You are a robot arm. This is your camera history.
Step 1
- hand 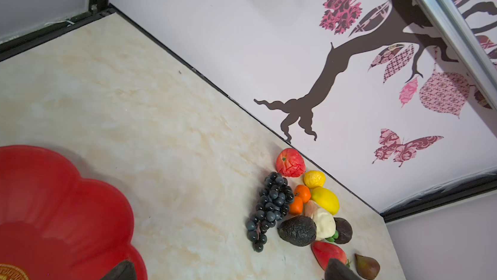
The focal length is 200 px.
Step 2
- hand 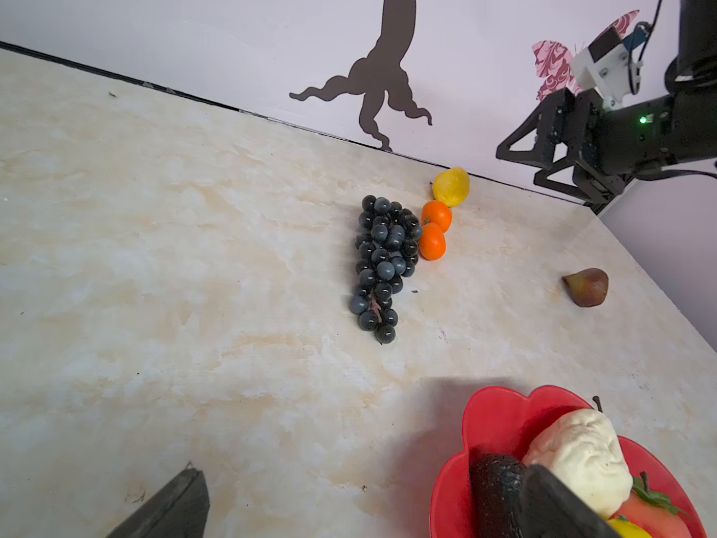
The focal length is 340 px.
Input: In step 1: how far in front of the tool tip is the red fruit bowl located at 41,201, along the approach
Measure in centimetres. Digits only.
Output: 11.7
